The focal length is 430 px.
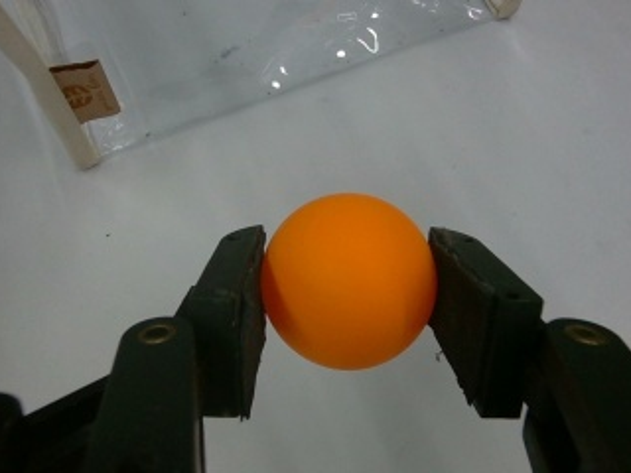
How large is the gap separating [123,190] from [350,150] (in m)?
0.11

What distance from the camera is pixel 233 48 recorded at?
230mm

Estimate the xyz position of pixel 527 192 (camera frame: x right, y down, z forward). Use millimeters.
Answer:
(104, -22, 211)

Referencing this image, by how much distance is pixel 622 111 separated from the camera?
9.06 inches

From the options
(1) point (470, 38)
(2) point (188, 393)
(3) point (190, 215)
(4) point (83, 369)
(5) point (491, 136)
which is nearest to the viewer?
(2) point (188, 393)

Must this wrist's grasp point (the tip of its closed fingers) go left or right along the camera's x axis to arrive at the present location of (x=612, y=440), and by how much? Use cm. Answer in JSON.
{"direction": "right", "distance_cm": 2.6}

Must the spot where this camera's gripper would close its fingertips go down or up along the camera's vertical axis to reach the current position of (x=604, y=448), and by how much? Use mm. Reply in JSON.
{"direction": "down", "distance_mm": 17}

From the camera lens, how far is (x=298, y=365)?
178 millimetres

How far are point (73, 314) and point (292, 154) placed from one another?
0.12 meters

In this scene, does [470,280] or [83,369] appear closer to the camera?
[470,280]

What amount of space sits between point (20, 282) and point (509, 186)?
0.23m

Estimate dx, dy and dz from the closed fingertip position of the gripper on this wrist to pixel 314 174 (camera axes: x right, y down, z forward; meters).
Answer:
(-0.008, -0.036, 0.095)

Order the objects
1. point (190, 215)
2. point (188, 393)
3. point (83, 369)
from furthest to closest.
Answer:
1. point (190, 215)
2. point (83, 369)
3. point (188, 393)

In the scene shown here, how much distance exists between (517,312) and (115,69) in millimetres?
227

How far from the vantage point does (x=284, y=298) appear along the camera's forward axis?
0.08m

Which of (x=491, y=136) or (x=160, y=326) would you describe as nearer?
(x=160, y=326)

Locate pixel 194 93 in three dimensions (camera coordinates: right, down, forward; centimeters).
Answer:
(-6.2, -7.3, 21.9)

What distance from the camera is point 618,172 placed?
0.713ft

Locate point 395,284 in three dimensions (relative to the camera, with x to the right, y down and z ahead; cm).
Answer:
(1.4, 0.9, 7.6)

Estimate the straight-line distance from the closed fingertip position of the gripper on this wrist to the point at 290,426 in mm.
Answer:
91

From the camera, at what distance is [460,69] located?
234 millimetres

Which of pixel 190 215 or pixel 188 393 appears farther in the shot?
pixel 190 215

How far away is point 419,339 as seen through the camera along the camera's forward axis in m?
0.18

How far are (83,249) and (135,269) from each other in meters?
0.03

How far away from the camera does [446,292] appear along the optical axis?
8.6 cm

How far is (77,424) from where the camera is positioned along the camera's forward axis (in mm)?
63
